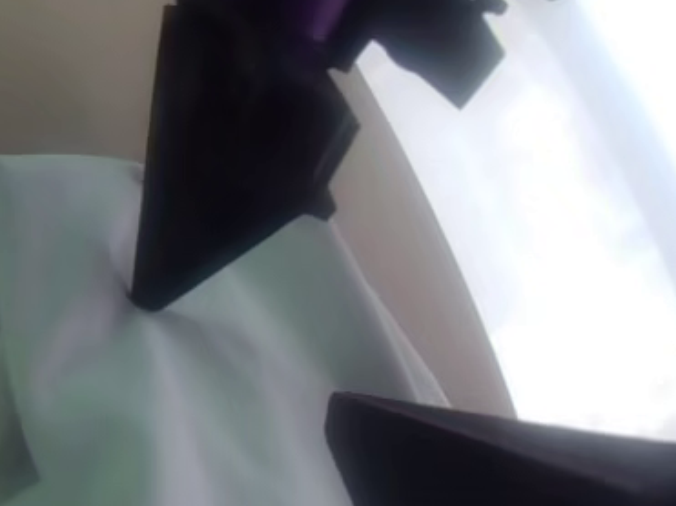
which one closer to camera, pixel (x=84, y=53) or pixel (x=503, y=82)? Format: JSON
=> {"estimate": "pixel (x=84, y=53)"}
Q: distance between pixel (x=503, y=82) and pixel (x=308, y=252) (centimeters)? Format: JSON
=> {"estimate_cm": 52.4}
how far is it pixel (x=84, y=53) to pixel (x=128, y=55)
Measure in centimeters. Format: JSON
=> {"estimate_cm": 2.9}
What is the true 3D distance from pixel (x=492, y=368) to pixel (x=212, y=350) (centimeters)? Format: JSON
=> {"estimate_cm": 30.6}
Need the farther of pixel (x=128, y=55) and pixel (x=492, y=368) from the camera. Format: JSON
=> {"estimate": "pixel (x=492, y=368)"}
Between pixel (x=92, y=106) and pixel (x=212, y=350), what's closest to the camera? Format: JSON
=> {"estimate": "pixel (x=212, y=350)"}
